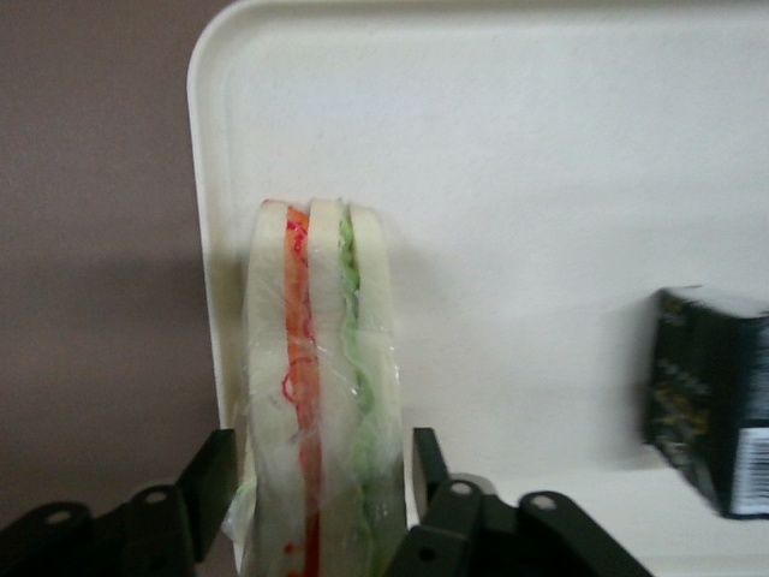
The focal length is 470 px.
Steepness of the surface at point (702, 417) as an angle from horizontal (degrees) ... 89
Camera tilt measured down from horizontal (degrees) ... 81
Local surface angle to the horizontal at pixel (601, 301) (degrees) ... 1
